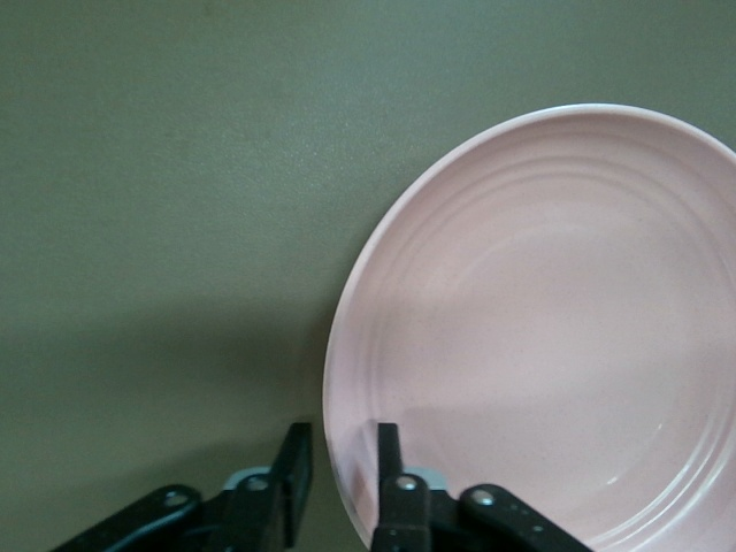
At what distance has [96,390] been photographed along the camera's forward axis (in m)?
0.154

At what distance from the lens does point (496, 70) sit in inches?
6.73

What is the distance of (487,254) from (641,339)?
0.078 meters

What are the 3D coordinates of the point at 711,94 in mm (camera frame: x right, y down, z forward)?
(144, -79, 187)

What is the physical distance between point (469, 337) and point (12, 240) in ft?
0.538

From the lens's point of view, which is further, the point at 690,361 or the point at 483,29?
the point at 690,361

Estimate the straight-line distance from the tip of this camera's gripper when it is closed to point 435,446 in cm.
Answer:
3.7

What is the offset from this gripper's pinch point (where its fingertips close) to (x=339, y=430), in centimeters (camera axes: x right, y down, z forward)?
(0.0, -1.2, -1.5)

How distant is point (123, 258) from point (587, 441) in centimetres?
19.4

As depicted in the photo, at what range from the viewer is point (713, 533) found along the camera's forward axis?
0.184 meters

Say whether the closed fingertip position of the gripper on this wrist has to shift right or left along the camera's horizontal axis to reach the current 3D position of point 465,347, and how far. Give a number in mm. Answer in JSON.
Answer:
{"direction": "right", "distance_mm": 47}

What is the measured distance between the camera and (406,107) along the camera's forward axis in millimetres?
166

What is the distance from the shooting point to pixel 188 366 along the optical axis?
0.521 feet

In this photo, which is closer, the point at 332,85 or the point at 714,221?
the point at 332,85

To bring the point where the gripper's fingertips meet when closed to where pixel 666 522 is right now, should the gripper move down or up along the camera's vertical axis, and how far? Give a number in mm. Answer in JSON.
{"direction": "down", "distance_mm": 40}

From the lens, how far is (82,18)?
146mm

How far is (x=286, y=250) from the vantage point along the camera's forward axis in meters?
0.162

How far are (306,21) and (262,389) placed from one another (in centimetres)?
13.4

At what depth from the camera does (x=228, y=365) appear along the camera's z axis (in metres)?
0.161

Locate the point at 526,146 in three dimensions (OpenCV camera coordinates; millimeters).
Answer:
(56, -49, 162)

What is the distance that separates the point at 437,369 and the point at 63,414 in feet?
0.440

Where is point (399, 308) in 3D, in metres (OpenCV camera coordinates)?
(0.010, 0.010, 0.167)

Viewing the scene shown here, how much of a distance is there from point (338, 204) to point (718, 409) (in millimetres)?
186

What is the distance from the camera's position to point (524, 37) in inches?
6.77
